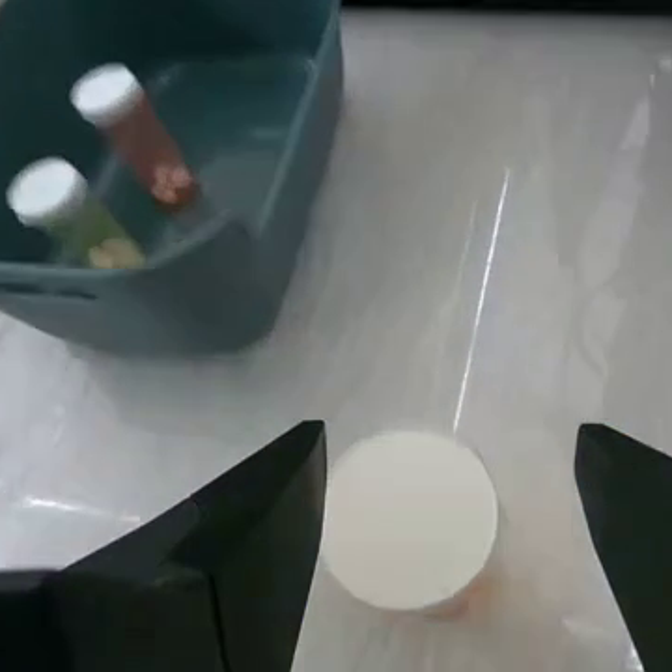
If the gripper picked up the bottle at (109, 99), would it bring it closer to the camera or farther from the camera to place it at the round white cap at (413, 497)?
Closer.
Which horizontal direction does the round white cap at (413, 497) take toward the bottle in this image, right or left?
Left.
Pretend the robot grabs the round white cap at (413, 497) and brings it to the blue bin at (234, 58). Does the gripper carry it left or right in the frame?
Left.
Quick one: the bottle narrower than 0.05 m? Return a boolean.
True
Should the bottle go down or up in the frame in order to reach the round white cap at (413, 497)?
Down.
